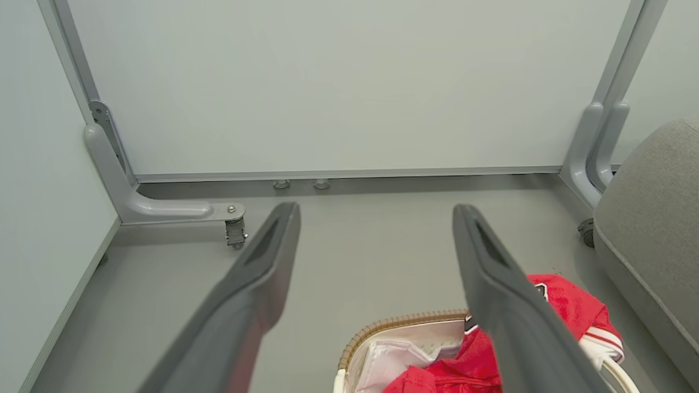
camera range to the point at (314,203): 89.7 cm
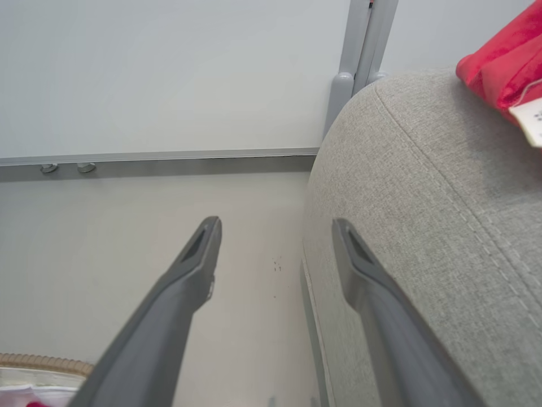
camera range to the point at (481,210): 13.8 cm
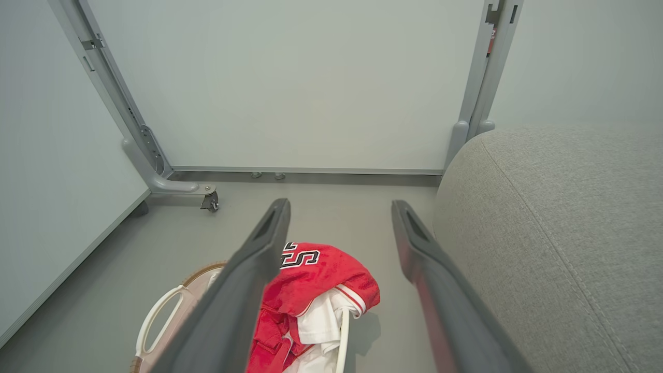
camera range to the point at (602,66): 57.3 cm
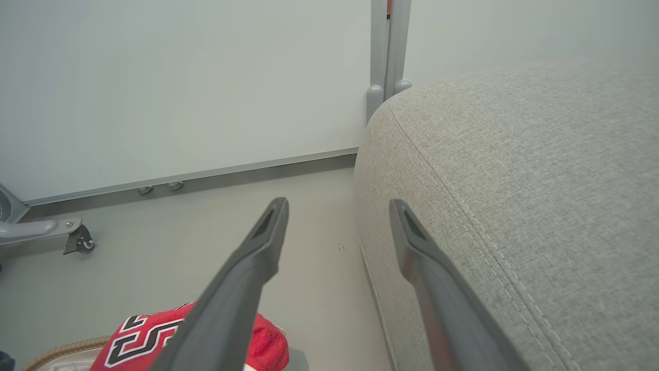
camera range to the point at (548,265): 13.6 cm
